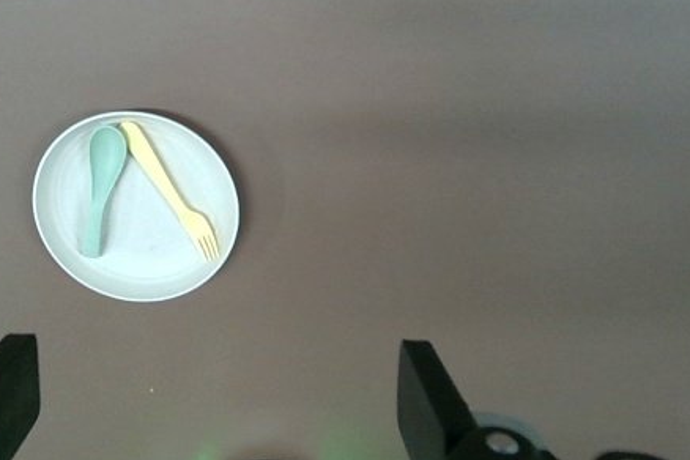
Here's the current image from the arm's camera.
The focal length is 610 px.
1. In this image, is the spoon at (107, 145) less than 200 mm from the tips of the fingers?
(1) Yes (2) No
(2)
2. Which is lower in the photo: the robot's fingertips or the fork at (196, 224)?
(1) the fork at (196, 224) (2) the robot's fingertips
(2)
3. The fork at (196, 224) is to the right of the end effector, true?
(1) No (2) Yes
(1)
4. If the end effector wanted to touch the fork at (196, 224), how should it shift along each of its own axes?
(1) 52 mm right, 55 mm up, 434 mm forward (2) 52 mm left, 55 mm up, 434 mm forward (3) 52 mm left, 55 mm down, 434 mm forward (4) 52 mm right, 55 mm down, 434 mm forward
(3)
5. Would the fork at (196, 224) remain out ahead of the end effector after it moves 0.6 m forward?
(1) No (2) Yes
(1)
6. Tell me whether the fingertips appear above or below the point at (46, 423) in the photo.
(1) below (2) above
(2)
